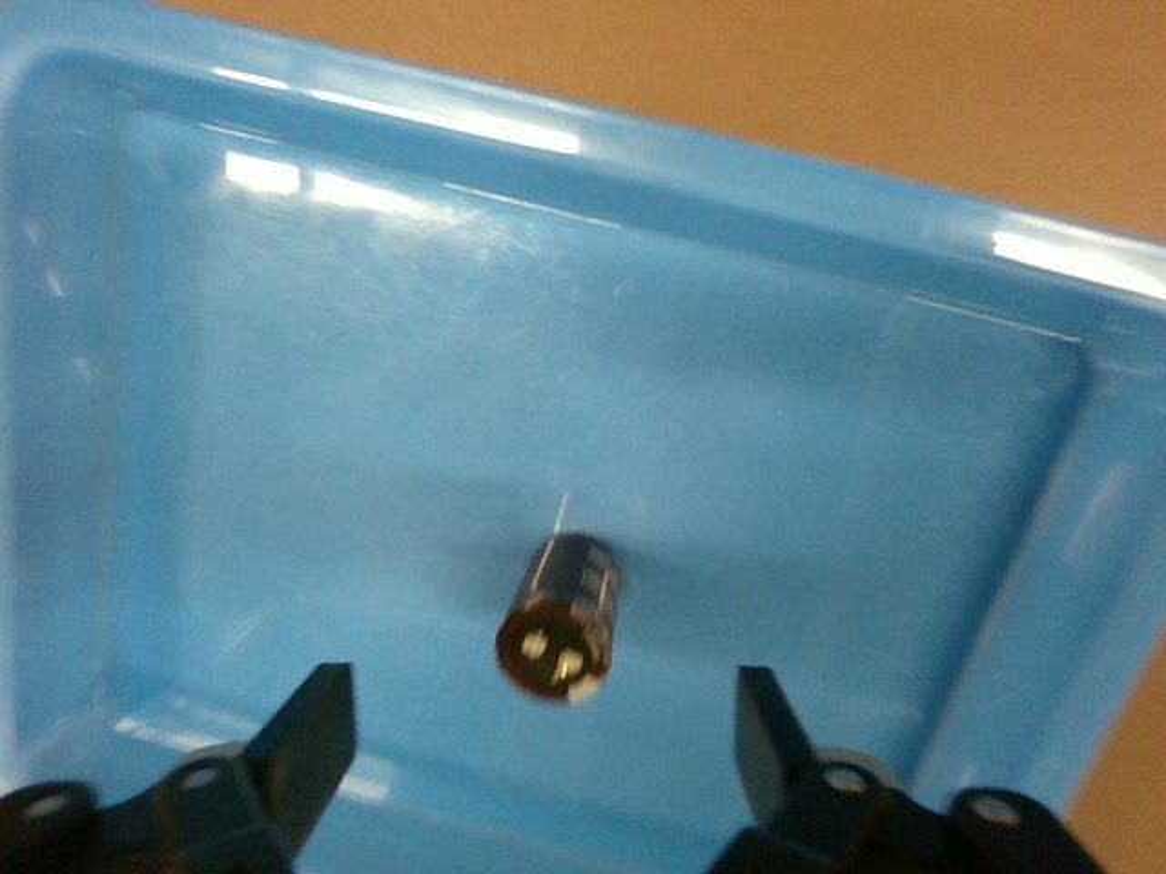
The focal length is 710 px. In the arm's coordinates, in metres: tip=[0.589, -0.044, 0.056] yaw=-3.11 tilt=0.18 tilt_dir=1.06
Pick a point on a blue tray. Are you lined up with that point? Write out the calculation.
Blue tray: at (877, 383)
Spot straight below the gripper: (553, 676)
Gap right in the picture ~ 0.088 m
Gap up in the picture ~ 0.067 m
Picture right, in the arm's axes = (cos(yaw), sin(yaw)) = (cos(-3.11), sin(-3.11)) = (-1.000, -0.032)
Picture up, in the arm's axes = (-sin(yaw), cos(yaw)) = (0.032, -1.000)
Move = gap right * picture right + gap up * picture up = 0.088 * (-1.000, -0.032) + 0.067 * (0.032, -1.000) = (-0.086, -0.070) m
Target = tip + move = (0.589, -0.044) + (-0.086, -0.070) = (0.503, -0.114) m
Distance to move = sqrt((-0.086)**2 + (-0.070)**2) = 0.111 m
Lined up (within 0.02 m)? 0.111 >= 0.02, so no
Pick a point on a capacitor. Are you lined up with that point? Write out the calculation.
Capacitor: at (562, 616)
Spot straight below the gripper: (553, 676)
Gap right in the picture ~ 0.003 m
Gap up in the picture ~ 0.016 m
Picture right, in the arm's axes = (cos(yaw), sin(yaw)) = (cos(-3.11), sin(-3.11)) = (-1.000, -0.032)
Picture up, in the arm's axes = (-sin(yaw), cos(yaw)) = (0.032, -1.000)
Move = gap right * picture right + gap up * picture up = 0.003 * (-1.000, -0.032) + 0.016 * (0.032, -1.000) = (-0.002, -0.016) m
Target = tip + move = (0.589, -0.044) + (-0.002, -0.016) = (0.587, -0.060) m
Distance to move = sqrt((-0.002)**2 + (-0.016)**2) = 0.016 m
Lined up (within 0.02 m)? 0.016 < 0.02, so yes
